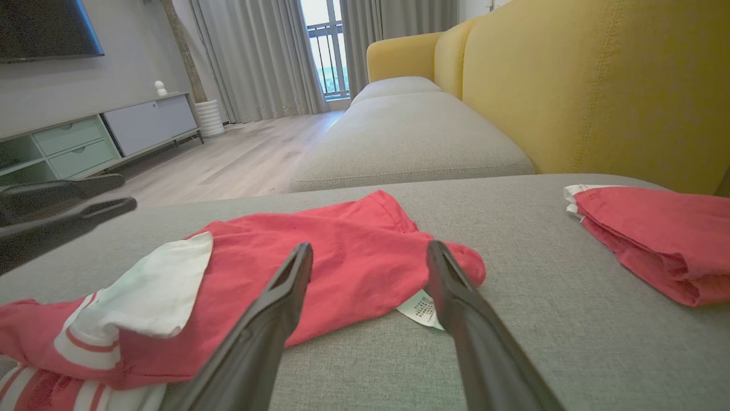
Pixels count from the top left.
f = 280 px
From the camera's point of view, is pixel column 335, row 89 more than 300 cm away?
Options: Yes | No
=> Yes
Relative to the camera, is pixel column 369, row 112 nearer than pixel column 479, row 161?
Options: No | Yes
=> No
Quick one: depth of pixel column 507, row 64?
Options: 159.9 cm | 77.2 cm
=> 77.2 cm
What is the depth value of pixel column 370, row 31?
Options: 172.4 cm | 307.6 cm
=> 307.6 cm
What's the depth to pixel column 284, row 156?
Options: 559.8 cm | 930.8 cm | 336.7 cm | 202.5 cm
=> 202.5 cm
